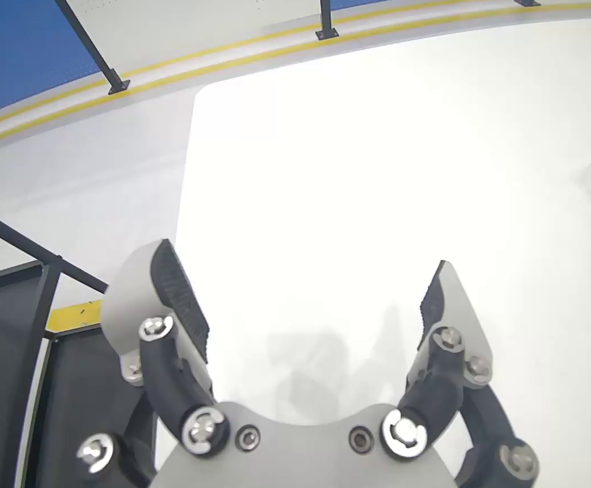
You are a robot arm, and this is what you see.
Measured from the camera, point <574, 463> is one hundred twenty millimetres away.
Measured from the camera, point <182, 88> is one thousand nine hundred twenty-nine millimetres away.
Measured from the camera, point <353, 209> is two hundred thirty-six millimetres away.
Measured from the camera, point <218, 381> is one hundred seventy-five millimetres away.
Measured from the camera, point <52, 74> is one thousand seven hundred twenty-one millimetres away.
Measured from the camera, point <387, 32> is one thousand eight hundred sixteen millimetres away.
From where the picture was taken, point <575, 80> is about two hundred ninety millimetres away.
